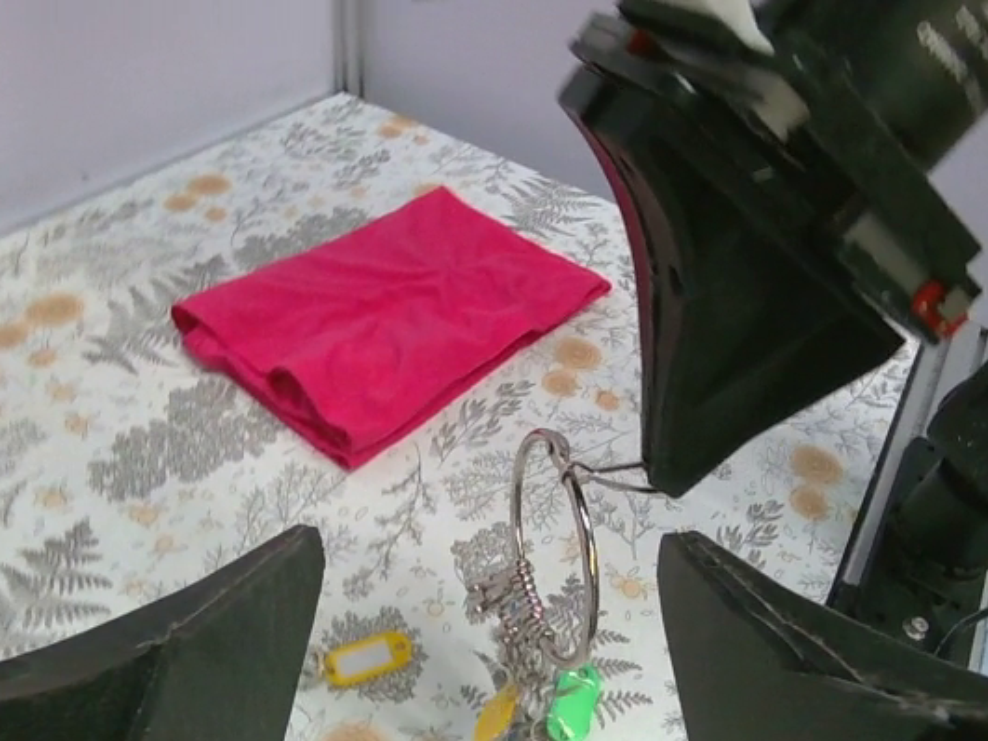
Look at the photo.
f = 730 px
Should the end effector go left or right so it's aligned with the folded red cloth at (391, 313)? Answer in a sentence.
With respect to the fingers, the folded red cloth is located on the left.
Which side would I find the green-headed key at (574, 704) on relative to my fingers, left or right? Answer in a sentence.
Measured against the claw, the green-headed key at (574, 704) lies right.
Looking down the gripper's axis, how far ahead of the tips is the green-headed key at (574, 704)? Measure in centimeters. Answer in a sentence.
The forward distance from the fingertips along the tool axis to the green-headed key at (574, 704) is 6.5cm.
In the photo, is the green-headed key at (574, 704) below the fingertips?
Yes.
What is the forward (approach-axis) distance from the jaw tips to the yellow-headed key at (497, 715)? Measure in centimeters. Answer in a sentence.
To be level with the yellow-headed key at (497, 715), the gripper must still advance 5.4cm.
